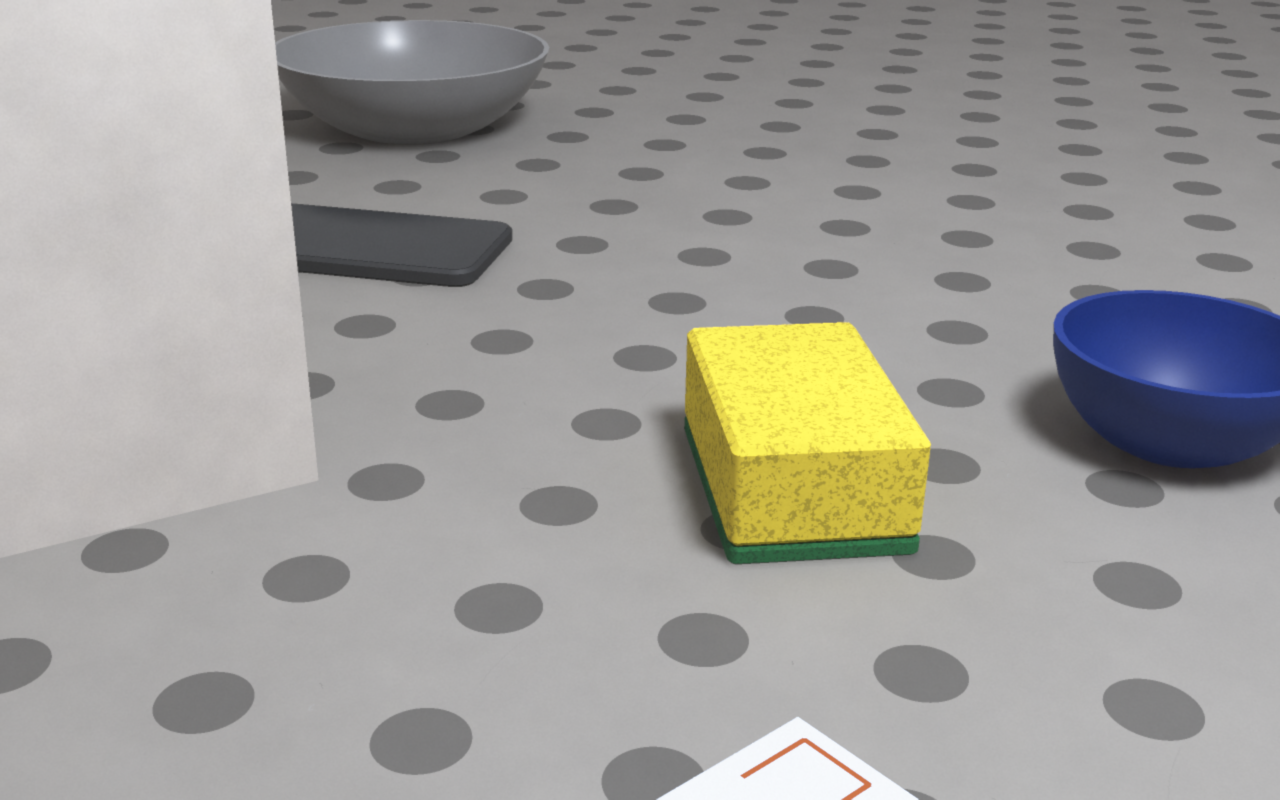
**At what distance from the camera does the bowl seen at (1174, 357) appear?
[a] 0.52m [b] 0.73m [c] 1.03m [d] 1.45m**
a

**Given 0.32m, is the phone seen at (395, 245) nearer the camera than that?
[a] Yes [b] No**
b

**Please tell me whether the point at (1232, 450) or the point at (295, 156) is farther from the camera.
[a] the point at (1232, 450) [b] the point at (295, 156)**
b

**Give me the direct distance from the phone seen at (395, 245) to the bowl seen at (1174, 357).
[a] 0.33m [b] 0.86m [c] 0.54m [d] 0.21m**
a

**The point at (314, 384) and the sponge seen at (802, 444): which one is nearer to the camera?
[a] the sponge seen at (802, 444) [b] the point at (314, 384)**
a

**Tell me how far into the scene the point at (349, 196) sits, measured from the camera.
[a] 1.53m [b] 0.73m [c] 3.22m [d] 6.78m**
b

